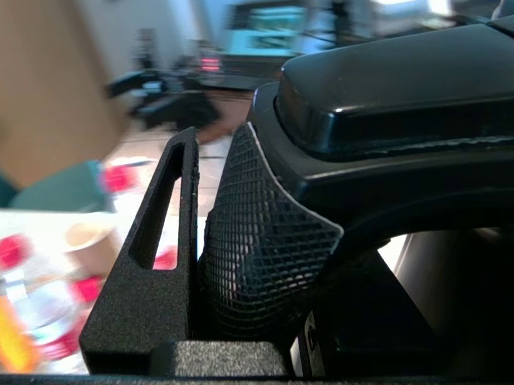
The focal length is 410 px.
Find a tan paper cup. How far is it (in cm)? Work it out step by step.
Location: (91, 238)
Endpoints: (88, 273), (94, 223)
Span in pixels = sqrt((94 - 88)^2 + (273 - 223)^2) = 50 px
Actual span: about 7.4 cm
Distance from the camera = focal length * actual span / span in pixels = 410 * 7.4 / 50 = 60.7 cm
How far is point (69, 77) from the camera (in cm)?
286.6
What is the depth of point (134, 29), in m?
3.468
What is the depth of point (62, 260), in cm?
71.4
